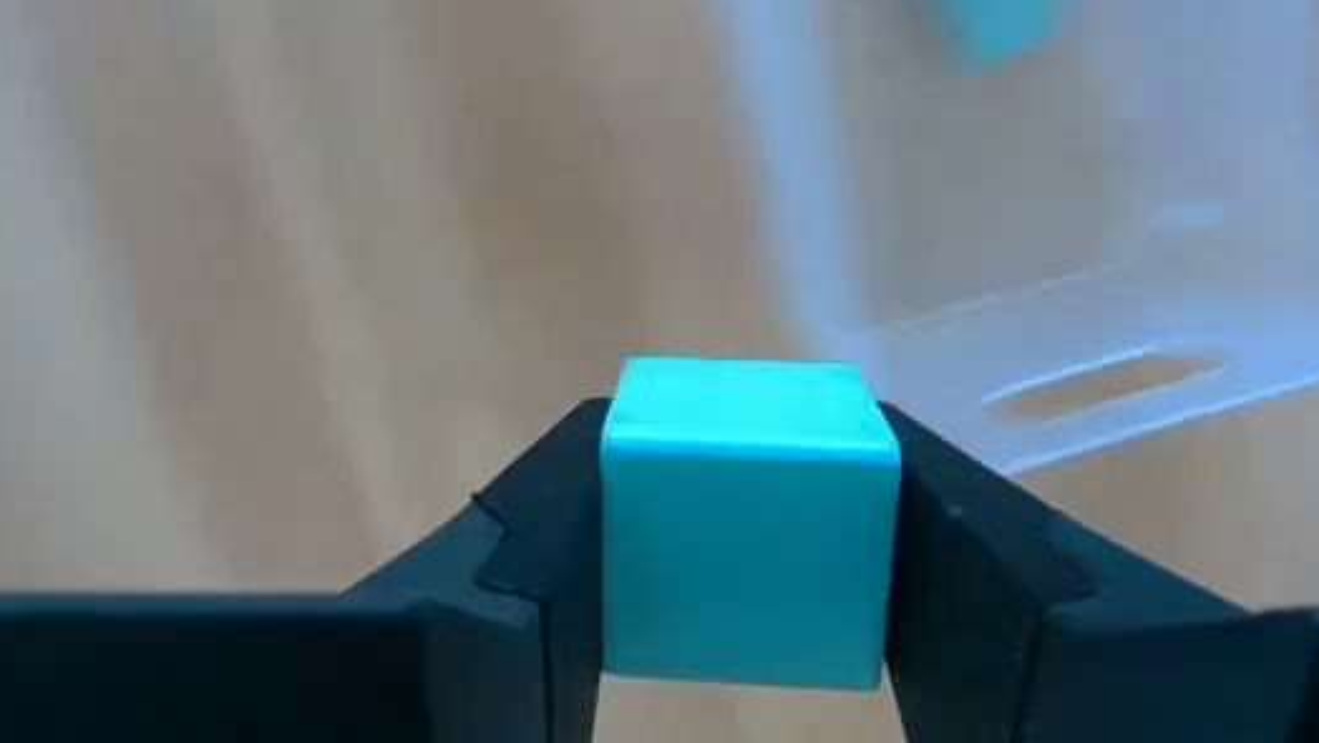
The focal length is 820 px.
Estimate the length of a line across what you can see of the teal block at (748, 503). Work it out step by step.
Real span ≈ 3.6 cm
Endpoints: (741, 681), (755, 364)
Apparent span = sqrt((755 - 741)^2 + (681 - 364)^2) = 317 px
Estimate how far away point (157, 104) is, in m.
0.22
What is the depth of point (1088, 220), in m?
0.25
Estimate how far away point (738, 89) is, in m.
0.23
